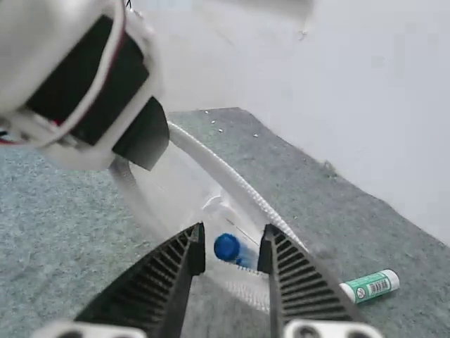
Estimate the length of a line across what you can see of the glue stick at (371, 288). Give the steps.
Actual size ≈ 2.0 cm
Edges: (367, 275), (374, 297)
Size in the image = √((374 − 367)² + (297 − 275)²) = 23 px
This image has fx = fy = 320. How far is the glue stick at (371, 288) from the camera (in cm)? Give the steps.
Depth = focal length × actual size ÷ size in the image = 320 × 2.0 ÷ 23 = 27.8 cm
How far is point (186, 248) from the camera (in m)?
0.107
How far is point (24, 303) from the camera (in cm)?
22.3
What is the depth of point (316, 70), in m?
0.516
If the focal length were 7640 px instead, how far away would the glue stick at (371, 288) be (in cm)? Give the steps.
Depth = focal length × actual size ÷ size in the image = 7640 × 2.0 ÷ 23 = 664.3 cm
